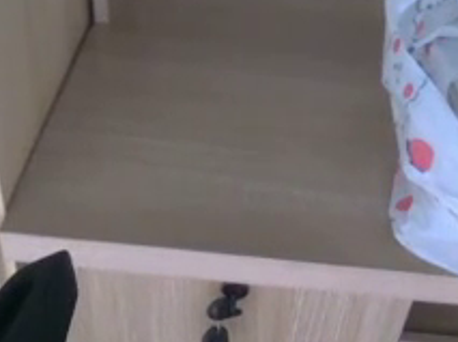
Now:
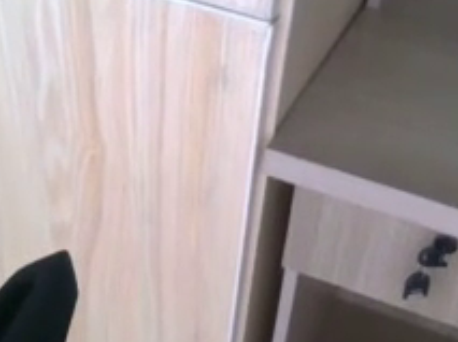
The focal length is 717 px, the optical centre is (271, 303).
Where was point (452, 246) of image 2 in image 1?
[242, 291]
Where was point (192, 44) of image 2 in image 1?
out of view
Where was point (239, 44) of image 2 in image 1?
out of view
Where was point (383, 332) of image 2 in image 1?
out of view
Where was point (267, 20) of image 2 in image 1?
out of view
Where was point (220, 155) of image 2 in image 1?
out of view
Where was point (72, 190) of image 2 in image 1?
out of view
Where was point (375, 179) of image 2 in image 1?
[136, 240]
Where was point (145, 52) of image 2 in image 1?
out of view
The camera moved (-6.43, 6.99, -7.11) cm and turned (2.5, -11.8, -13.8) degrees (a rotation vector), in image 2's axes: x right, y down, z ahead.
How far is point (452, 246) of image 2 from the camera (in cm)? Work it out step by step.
Match in image 1: (242, 291)
Lens distortion: small
Without the rotation = (242, 291) rotated by (-2.5, 11.8, 13.8) degrees = (389, 333)
Disparity in y = 333 − 246 = 87 px
Pixels from centre = 333 − 303 = 30 px
Depth = (focal length × move down − pixels from centre × move ahead) / disparity = (717 × 6.99 − 30 × (-7.11)) / 87 = (5011.83 − (-213.3)) / 87 = 5225.13 / 87 = 60.1 cm
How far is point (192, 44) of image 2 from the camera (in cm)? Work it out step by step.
Match in image 1: out of view, so can't triangulate
Depth ≈ 54.6 cm
